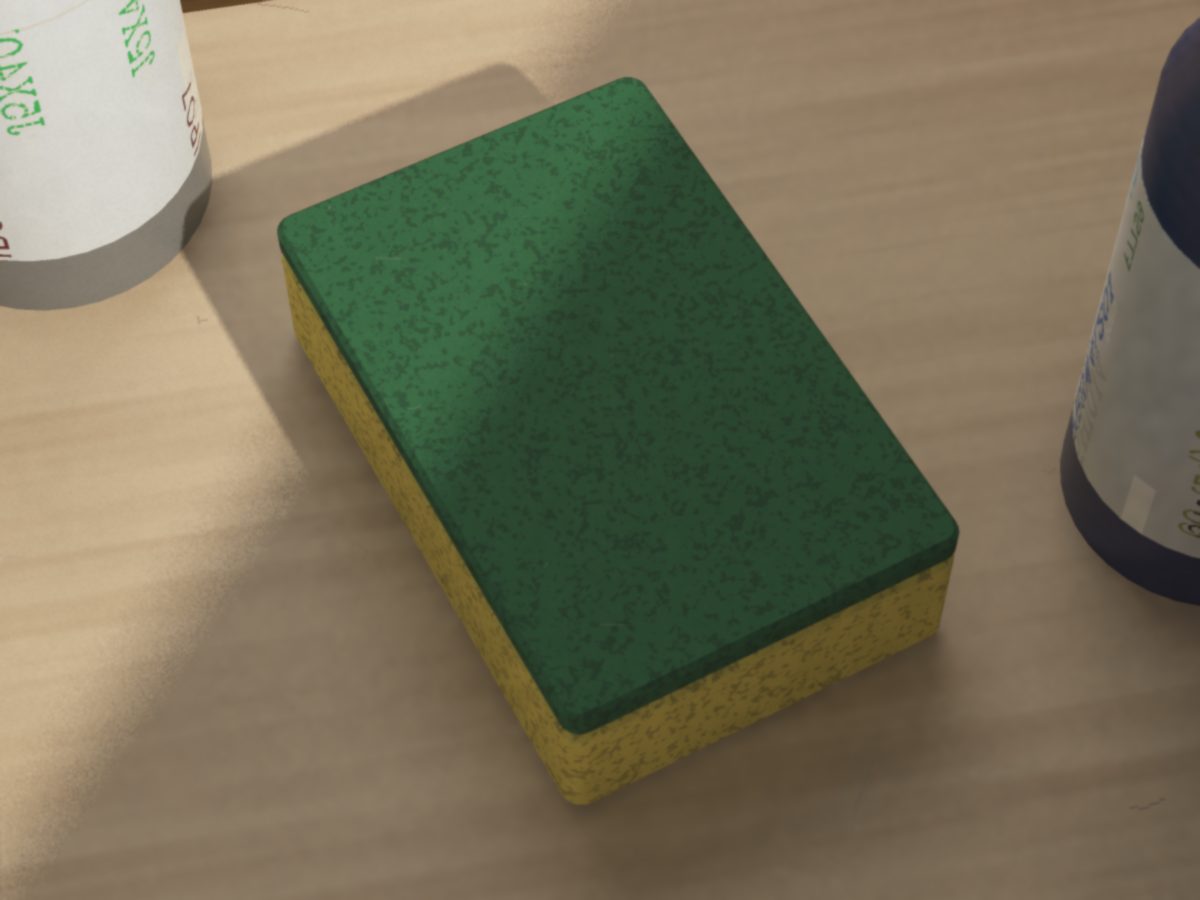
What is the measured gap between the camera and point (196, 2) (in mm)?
976

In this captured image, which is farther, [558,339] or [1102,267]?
[1102,267]

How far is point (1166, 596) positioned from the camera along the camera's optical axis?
0.446 metres

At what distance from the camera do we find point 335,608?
1.461 ft

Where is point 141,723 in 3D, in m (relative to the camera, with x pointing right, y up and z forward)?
(-0.075, -0.045, 0.434)

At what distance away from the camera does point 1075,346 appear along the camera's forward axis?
474 mm

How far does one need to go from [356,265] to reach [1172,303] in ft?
0.448

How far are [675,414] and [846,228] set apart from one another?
0.077 metres

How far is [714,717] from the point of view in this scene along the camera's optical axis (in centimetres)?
42.2

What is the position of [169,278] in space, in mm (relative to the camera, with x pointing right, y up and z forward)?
(-78, 31, 483)

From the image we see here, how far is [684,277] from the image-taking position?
443mm

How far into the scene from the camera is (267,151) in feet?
1.635

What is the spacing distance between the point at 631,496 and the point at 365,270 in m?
0.063

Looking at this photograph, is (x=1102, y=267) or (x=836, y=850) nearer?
(x=836, y=850)

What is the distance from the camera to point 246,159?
49.7cm

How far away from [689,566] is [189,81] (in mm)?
132

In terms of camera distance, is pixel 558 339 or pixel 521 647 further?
pixel 558 339
